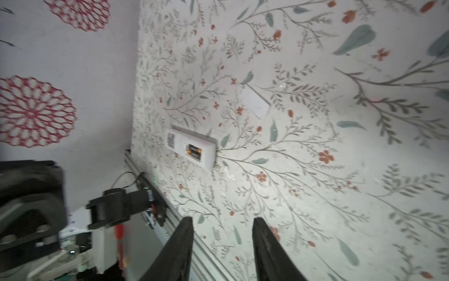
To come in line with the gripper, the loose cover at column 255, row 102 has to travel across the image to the left.
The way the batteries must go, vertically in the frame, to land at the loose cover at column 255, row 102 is up.
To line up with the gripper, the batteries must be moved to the right in this image.
